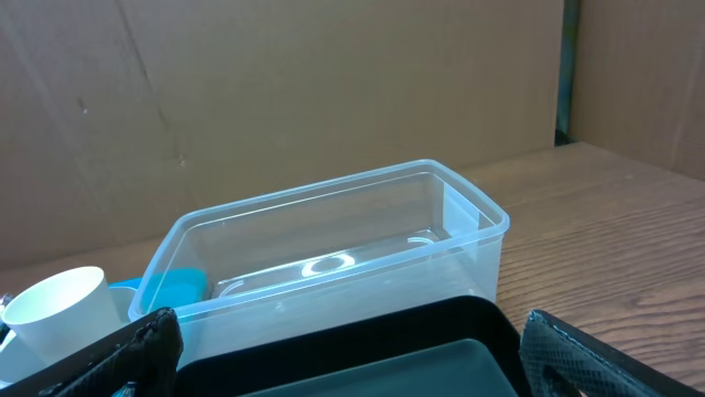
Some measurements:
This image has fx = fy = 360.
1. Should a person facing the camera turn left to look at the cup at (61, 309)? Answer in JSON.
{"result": "no"}
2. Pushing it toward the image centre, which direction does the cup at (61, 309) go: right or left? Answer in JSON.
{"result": "right"}
